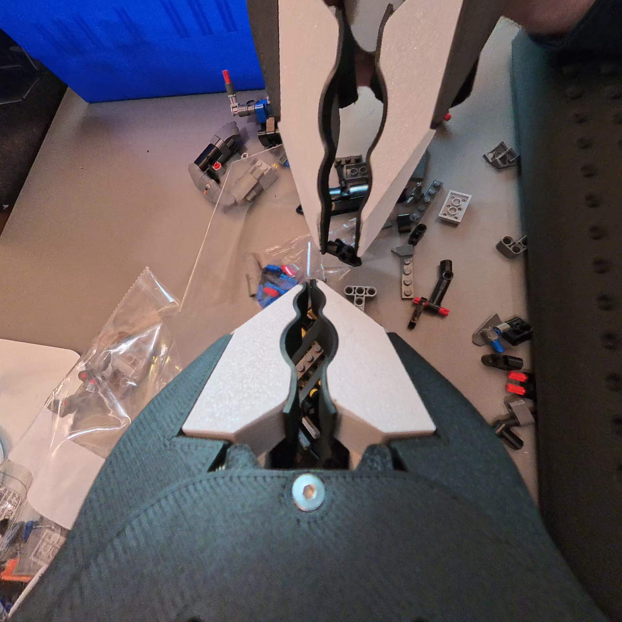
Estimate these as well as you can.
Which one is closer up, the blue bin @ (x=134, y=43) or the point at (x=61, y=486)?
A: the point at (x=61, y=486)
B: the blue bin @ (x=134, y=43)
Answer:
A
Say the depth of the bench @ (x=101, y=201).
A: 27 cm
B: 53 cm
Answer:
A
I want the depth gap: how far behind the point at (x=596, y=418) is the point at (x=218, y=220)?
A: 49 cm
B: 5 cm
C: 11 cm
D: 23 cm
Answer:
C
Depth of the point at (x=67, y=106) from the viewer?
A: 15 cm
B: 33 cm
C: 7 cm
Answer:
B
